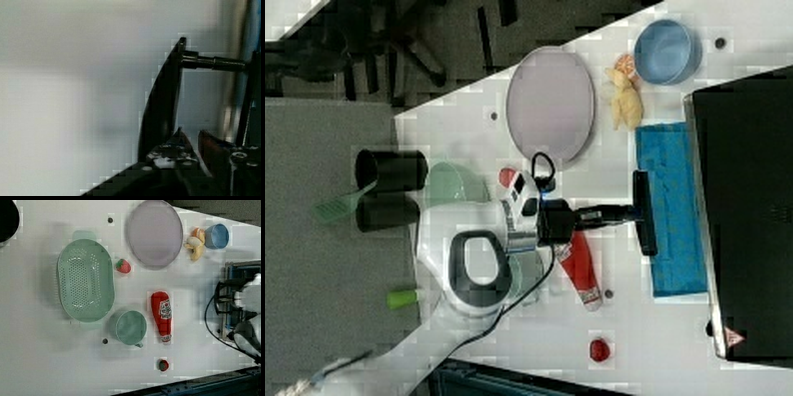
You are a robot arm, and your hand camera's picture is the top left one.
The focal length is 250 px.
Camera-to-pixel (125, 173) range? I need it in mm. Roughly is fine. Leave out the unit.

103

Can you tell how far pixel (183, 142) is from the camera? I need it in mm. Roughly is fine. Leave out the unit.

141

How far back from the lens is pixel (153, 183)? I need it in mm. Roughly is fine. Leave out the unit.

102

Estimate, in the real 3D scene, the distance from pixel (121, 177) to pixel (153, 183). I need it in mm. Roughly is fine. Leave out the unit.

14

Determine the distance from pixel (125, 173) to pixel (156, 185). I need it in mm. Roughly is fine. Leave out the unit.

14

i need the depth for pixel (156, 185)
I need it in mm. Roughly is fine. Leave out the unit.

104

